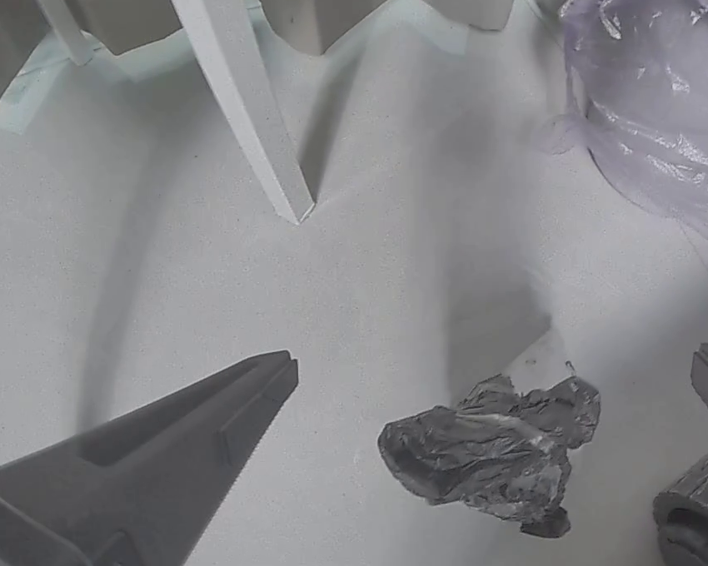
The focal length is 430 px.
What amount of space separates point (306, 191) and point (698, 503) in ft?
1.220

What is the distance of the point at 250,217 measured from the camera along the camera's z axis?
1.342 feet

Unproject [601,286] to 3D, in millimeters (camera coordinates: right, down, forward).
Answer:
(220, 14, 355)

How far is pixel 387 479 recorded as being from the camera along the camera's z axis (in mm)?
338

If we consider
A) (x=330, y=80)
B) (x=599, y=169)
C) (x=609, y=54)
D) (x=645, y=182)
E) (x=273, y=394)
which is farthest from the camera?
(x=330, y=80)

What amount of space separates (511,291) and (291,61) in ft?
1.148

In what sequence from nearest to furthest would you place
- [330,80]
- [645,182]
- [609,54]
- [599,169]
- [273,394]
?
[273,394], [609,54], [645,182], [599,169], [330,80]

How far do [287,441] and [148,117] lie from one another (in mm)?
354

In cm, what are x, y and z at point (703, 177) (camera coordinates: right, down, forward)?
(24.0, -6.0, 23.0)

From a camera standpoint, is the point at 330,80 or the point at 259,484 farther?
the point at 330,80

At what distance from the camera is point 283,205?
36.8 cm

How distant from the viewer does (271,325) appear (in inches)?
14.98

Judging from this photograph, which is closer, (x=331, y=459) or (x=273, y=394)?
(x=273, y=394)

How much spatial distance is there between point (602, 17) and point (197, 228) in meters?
0.385

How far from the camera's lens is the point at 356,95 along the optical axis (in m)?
0.438

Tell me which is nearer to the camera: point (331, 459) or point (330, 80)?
point (331, 459)

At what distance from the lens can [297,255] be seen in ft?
1.293

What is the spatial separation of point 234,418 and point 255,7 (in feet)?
1.835

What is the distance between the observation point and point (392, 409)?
35.2cm

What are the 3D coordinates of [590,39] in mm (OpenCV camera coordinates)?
(155, -159, 226)

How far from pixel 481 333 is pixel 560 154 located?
8.04 inches

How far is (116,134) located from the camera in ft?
1.476

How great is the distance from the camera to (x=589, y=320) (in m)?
0.349
